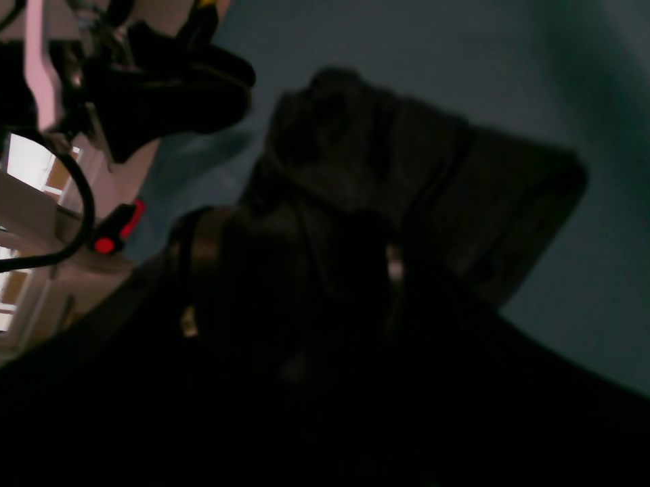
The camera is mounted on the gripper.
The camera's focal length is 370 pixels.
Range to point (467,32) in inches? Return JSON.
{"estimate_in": 7.5}

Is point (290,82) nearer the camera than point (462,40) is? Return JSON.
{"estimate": false}

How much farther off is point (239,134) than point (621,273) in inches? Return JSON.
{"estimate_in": 7.8}

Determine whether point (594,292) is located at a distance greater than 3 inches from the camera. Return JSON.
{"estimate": true}

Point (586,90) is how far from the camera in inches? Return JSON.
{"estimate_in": 5.9}

